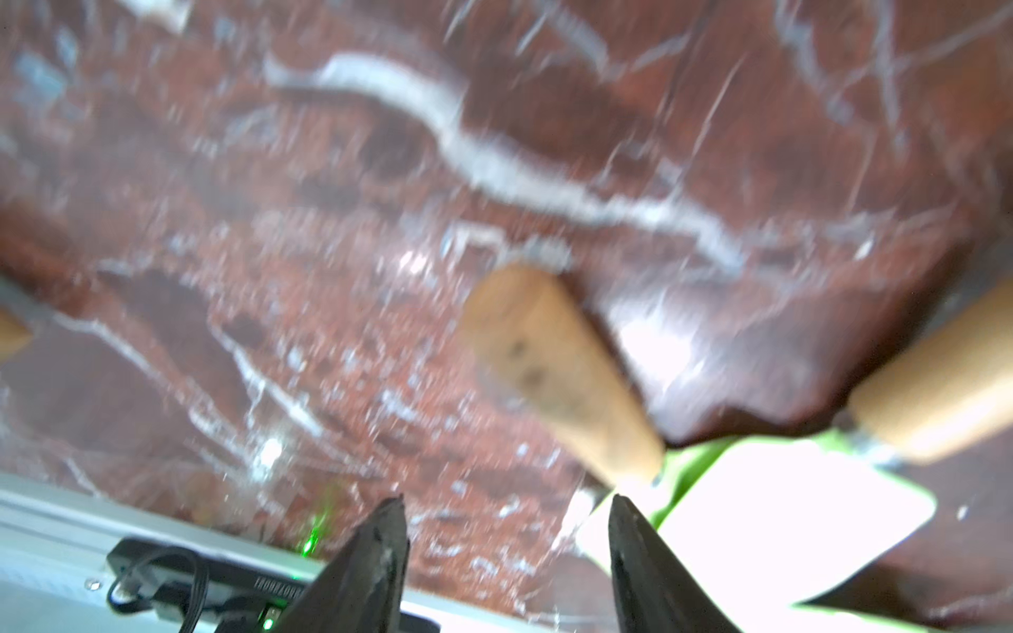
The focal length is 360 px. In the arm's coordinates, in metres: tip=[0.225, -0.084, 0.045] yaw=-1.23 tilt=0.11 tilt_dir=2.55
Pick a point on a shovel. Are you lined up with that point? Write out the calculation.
Shovel: pixel (775, 515)
Spot straight below the gripper: (514, 406)
Error right in the image ≈ 0.098 m
Error up in the image ≈ -0.035 m
Image right, in the arm's axes = (cos(yaw), sin(yaw)) = (cos(-1.23), sin(-1.23)) = (0.334, -0.942)
Image up, in the arm's axes = (-sin(yaw), cos(yaw)) = (0.942, 0.334)
Move = error right · image right + error up · image up = 0.098 · (0.334, -0.942) + (-0.035) · (0.942, 0.334) = (0.000, -0.104) m
Goal = tip + move = (0.225, -0.084) + (0.000, -0.104) = (0.225, -0.188) m
Distance to move = √(0.000² + (-0.104)²) = 0.104 m
Lined up (within 0.02 m)? 0.104 ≥ 0.02, so no
